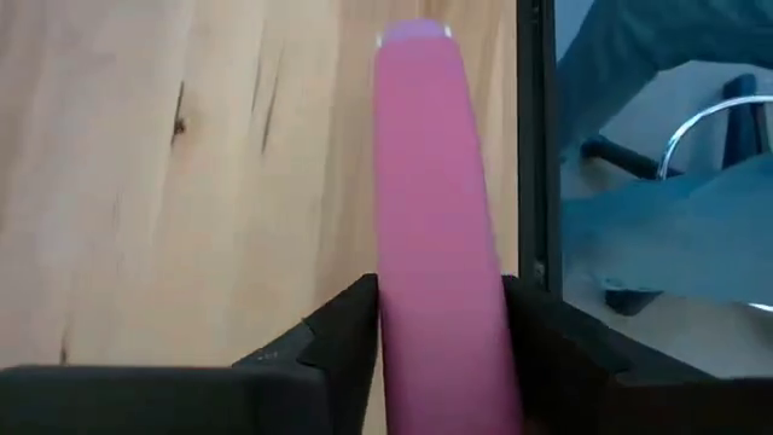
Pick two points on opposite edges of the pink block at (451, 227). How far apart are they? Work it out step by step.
Physical span ≈ 2.7 cm
Edge pixels: (378, 233), (491, 225)
Apparent span = sqrt((491 - 378)^2 + (233 - 225)^2) = 113 px
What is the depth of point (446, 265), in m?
0.089
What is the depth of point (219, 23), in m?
0.225
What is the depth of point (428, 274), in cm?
8.9
